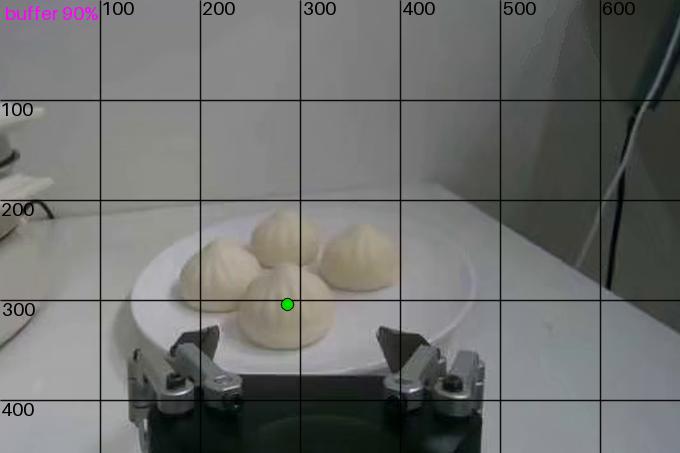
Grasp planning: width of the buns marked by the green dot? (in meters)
0.07 m
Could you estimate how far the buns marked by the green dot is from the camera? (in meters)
0.31 m
